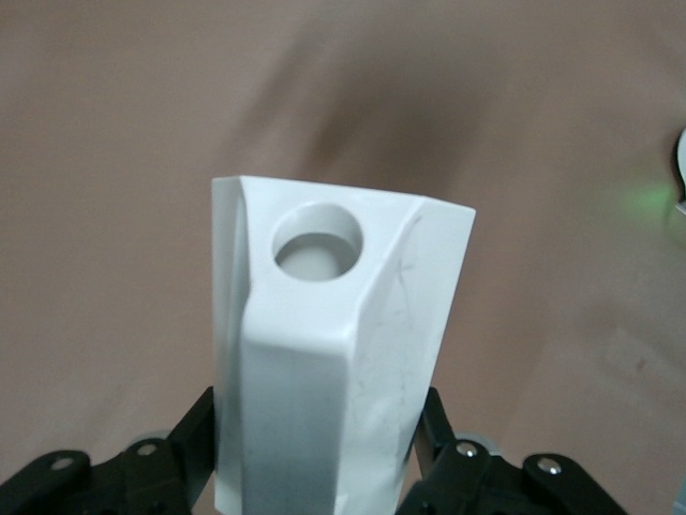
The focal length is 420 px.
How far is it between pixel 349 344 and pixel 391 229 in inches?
1.50

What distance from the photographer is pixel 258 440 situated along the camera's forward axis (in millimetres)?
113

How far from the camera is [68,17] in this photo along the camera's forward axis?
470mm

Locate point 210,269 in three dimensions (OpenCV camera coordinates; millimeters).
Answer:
(-163, 9, 498)

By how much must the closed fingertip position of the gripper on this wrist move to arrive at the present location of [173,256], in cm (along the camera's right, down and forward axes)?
(-19.4, -6.8, 32.4)

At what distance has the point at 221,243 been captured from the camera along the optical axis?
5.06 inches

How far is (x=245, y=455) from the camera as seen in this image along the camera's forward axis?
11.4 cm

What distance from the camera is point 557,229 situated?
0.639 meters

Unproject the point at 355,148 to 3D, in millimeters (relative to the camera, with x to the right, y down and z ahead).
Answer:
(12, -152, 556)

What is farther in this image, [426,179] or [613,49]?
[613,49]

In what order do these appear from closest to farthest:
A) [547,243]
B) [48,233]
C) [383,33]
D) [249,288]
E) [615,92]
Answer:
[249,288] < [48,233] < [383,33] < [547,243] < [615,92]

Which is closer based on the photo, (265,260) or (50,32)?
(265,260)

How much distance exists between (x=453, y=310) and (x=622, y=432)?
35.9 centimetres

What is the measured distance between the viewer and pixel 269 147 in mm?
525

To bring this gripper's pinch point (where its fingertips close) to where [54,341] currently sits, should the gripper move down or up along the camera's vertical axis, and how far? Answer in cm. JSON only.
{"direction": "down", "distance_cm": 2.5}

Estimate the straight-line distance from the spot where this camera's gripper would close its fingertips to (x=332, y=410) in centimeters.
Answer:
6.0

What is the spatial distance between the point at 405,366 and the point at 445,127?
1.714ft

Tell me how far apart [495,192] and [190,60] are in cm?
44.9

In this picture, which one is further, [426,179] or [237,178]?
[426,179]

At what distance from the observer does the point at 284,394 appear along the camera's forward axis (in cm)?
10.8

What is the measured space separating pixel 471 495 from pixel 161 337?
1.515ft

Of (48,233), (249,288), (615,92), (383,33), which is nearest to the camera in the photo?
(249,288)

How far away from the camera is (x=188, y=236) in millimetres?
494

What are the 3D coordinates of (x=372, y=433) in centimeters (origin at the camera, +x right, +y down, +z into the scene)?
(0.9, 5.8, 14.0)

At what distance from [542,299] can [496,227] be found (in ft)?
0.434

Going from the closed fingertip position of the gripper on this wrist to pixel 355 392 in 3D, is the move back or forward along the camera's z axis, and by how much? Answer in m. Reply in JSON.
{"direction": "back", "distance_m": 0.034}

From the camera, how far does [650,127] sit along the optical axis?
2.303 feet
